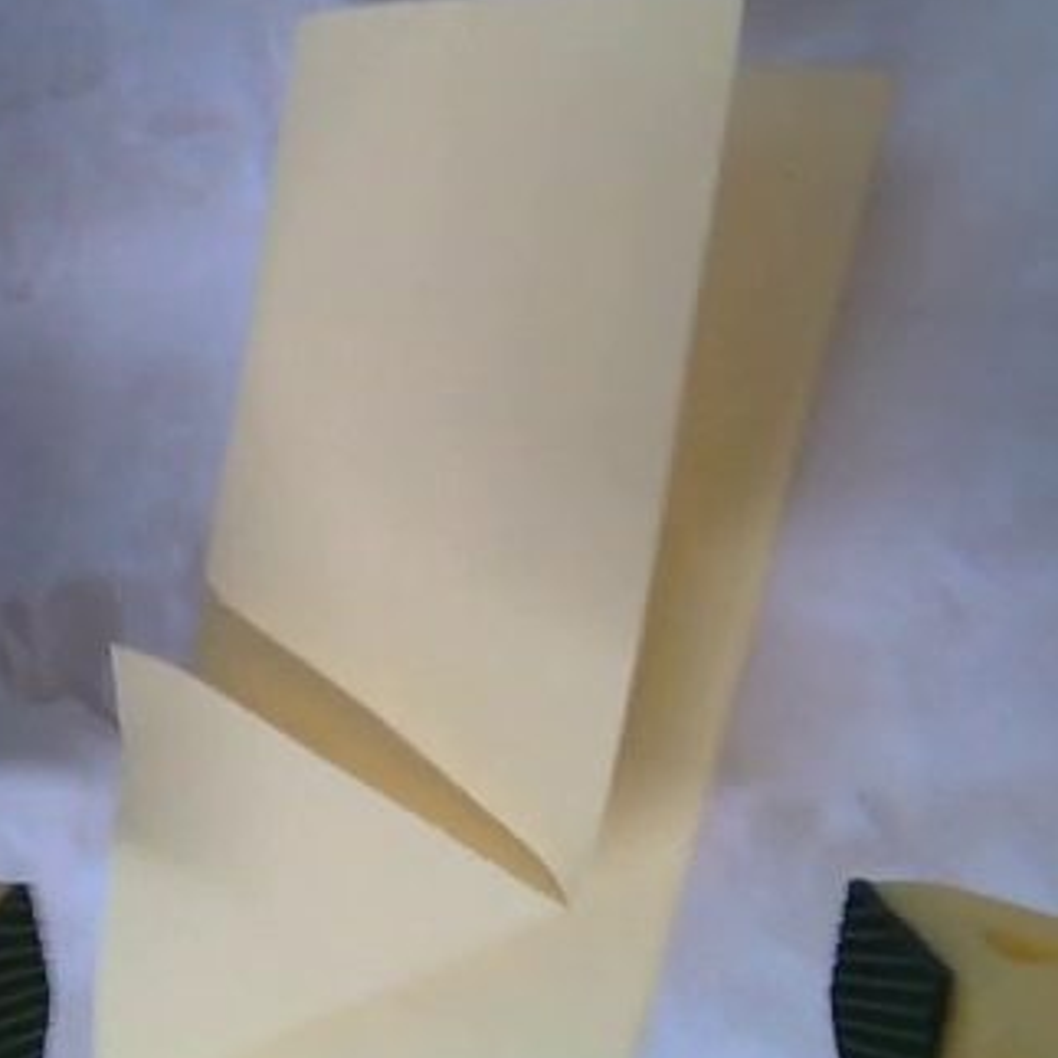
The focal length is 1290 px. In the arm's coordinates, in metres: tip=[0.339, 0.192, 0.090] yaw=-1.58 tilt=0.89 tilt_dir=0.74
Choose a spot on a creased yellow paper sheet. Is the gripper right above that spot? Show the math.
Creased yellow paper sheet: at (358, 1043)
Going straight down, the gripper lands at: (870, 828)
Error right in the picture ≈ -0.084 m
Error up in the picture ≈ -0.039 m
Picture right, in the arm's axes = (cos(yaw), sin(yaw)) = (cos(-1.58), sin(-1.58)) = (-0.009, -1.000)
Picture up, in the arm's axes = (-sin(yaw), cos(yaw)) = (1.000, -0.009)
Move = error right · picture right + error up · picture up = -0.084 · (-0.009, -1.000) + (-0.039) · (1.000, -0.009) = (-0.038, 0.084) m
Goal = tip + move = (0.339, 0.192) + (-0.038, 0.084) = (0.301, 0.276) m
Length of the move = √((-0.038)² + 0.084²) = 0.092 m
Lined up (within 0.02 m)? 0.092 ≥ 0.02, so no
